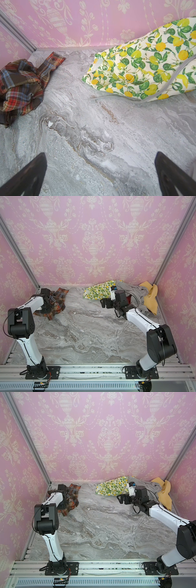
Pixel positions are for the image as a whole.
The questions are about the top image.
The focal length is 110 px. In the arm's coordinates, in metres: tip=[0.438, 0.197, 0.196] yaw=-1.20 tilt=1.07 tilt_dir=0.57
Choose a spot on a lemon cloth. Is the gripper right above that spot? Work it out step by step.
Lemon cloth: pixel (154, 67)
Spot straight below the gripper: (127, 165)
Gap right in the image ≈ 0.097 m
Gap up in the image ≈ 0.180 m
Image right, in the arm's axes = (cos(yaw), sin(yaw)) = (cos(-1.20), sin(-1.20)) = (0.362, -0.932)
Image up, in the arm's axes = (-sin(yaw), cos(yaw)) = (0.932, 0.362)
Move = gap right × image right + gap up × image up = 0.097 × (0.362, -0.932) + 0.180 × (0.932, 0.362) = (0.203, -0.025) m
Target = tip + move = (0.438, 0.197) + (0.203, -0.025) = (0.641, 0.172) m
Length of the move = √(0.203² + (-0.025)²) = 0.205 m
Lined up (within 0.02 m)? 0.205 ≥ 0.02, so no
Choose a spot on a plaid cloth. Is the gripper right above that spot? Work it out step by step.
Plaid cloth: pixel (20, 84)
Spot straight below the gripper: (127, 165)
Gap right in the image ≈ -0.330 m
Gap up in the image ≈ 0.235 m
Image right, in the arm's axes = (cos(yaw), sin(yaw)) = (cos(-1.20), sin(-1.20)) = (0.362, -0.932)
Image up, in the arm's axes = (-sin(yaw), cos(yaw)) = (0.932, 0.362)
Move = gap right × image right + gap up × image up = -0.330 × (0.362, -0.932) + 0.235 × (0.932, 0.362) = (0.100, 0.393) m
Target = tip + move = (0.438, 0.197) + (0.100, 0.393) = (0.538, 0.590) m
Length of the move = √(0.100² + 0.393²) = 0.406 m
Lined up (within 0.02 m)? 0.406 ≥ 0.02, so no
